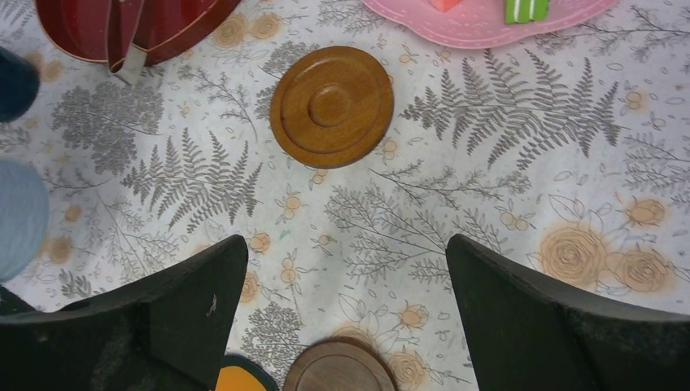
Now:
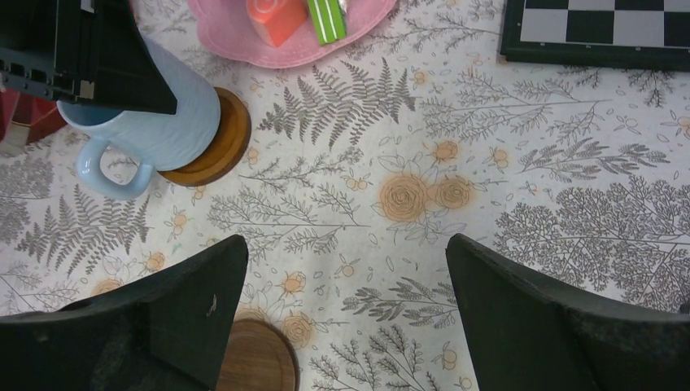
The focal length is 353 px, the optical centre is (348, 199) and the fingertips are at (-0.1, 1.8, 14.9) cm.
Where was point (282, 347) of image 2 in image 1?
[387, 383]
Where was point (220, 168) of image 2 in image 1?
[347, 154]
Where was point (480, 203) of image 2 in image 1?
[678, 295]
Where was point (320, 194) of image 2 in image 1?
[465, 220]
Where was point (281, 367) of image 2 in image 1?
out of view
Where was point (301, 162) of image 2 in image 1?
[449, 174]
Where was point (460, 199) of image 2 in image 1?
[650, 281]
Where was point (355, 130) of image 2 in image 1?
[526, 151]
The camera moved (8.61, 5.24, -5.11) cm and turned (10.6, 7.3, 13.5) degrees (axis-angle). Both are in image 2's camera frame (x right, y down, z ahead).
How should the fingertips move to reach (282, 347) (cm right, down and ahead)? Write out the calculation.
Match in image 1: (387, 383)
Lens distortion: small
With the camera's turn undone = (387, 383) rotated by (-10.6, -7.3, -13.5) degrees = (399, 461)
Disparity in x = 399 − 282 = 117 px
Pixels from centre = 399 − 348 = 51 px
Depth = (focal length × move right − pixels from centre × move ahead) / disparity = (353 × 8.61 − 51 × (-5.11)) / 117 = (3039.33 − (-260.61)) / 117 = 3299.94 / 117 = 28.2 cm
Right of the camera = (x − centre x) × depth / focal length = (282 − 348) × 28.2 / 353 = -5.3 cm
Down from the camera = (y − centre y) × depth / focal length = (347 − 199) × 28.2 / 353 = 11.8 cm
Offset = (right, down, depth) − fingertips = (-5.3, 11.8, 28.2) − (-0.1, 1.8, 14.9) = (-5.2, 10.0, 13.3) cm
Between the fingers? no
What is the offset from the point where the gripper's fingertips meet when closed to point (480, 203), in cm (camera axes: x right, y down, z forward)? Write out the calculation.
Match in image 1: (678, 295)
Lens distortion: small
With the camera's turn undone = (678, 295) rotated by (-10.6, -7.3, -13.5) degrees = (634, 282)
Disparity in x = 634 − 480 = 154 px
Pixels from centre = 634 − 348 = 286 px
Depth = (focal length × move right − pixels from centre × move ahead) / disparity = (353 × 8.61 − 286 × (-5.11)) / 154 = (3039.33 − (-1461.46)) / 154 = 4500.79 / 154 = 29.2 cm
Right of the camera = (x − centre x) × depth / focal length = (480 − 348) × 29.2 / 353 = 10.9 cm
Down from the camera = (y − centre y) × depth / focal length = (203 − 199) × 29.2 / 353 = 0.3 cm
Offset = (right, down, depth) − fingertips = (10.9, 0.3, 29.2) − (-0.1, 1.8, 14.9) = (11.0, -1.5, 14.3) cm
Between the fingers? no
